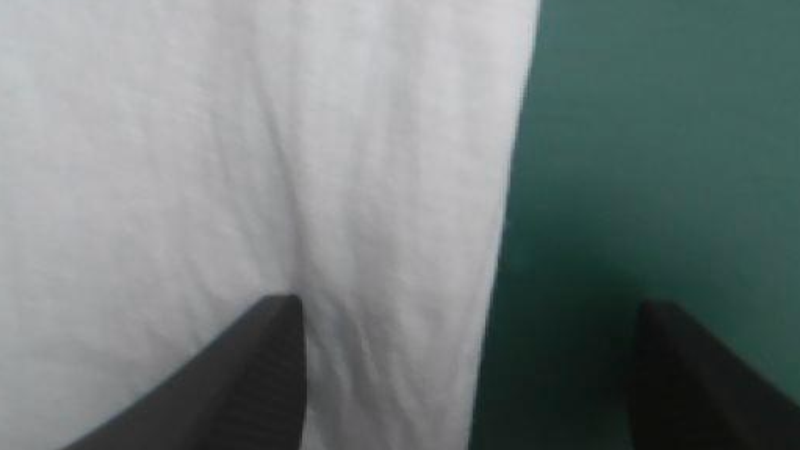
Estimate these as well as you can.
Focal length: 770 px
side shift to align with the T-shirt at 241,93: 3 cm to the left
Cam view up-or-down from the gripper's centerline for the T-shirt at 241,93: up
